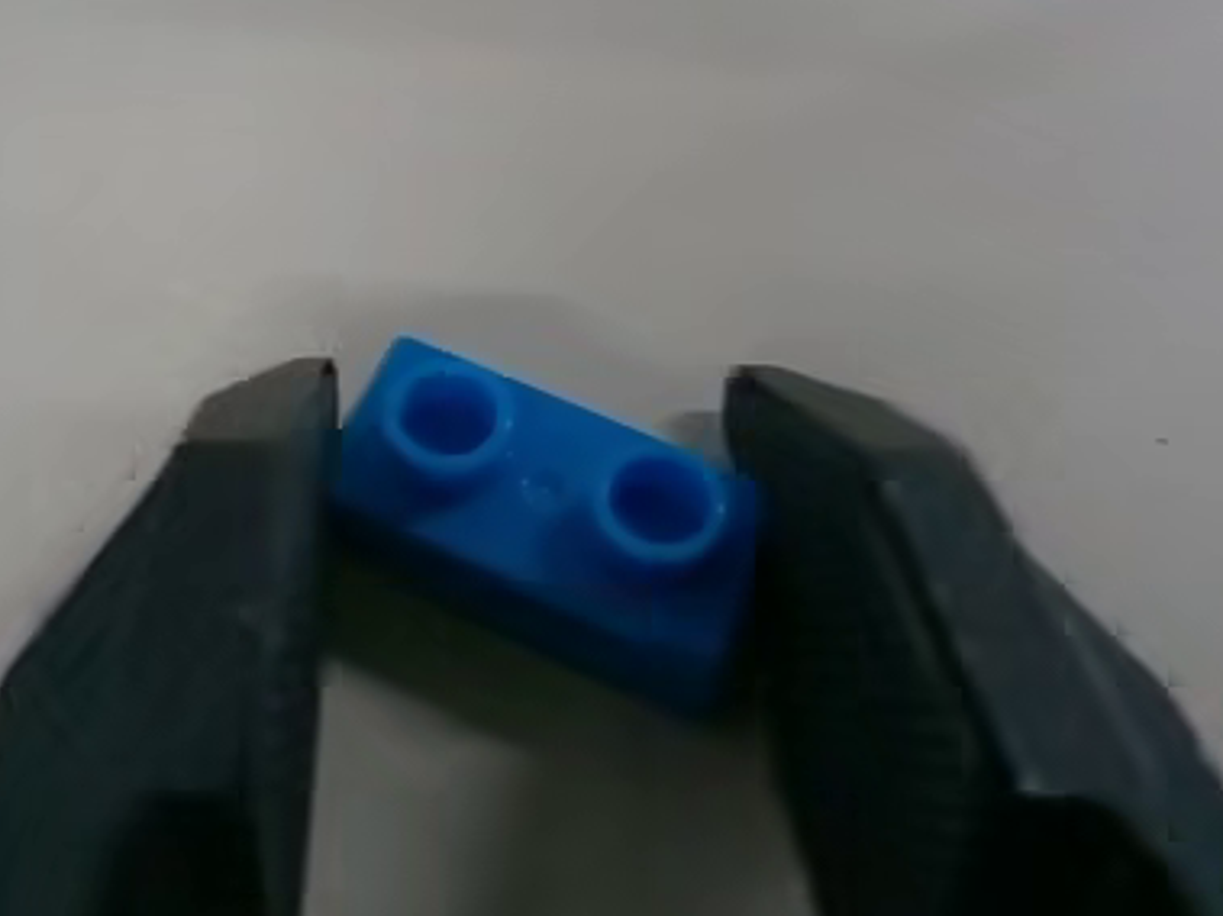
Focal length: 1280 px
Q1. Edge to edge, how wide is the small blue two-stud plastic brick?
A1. 19 mm

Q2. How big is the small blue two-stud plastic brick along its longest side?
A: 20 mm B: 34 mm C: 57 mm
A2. B: 34 mm

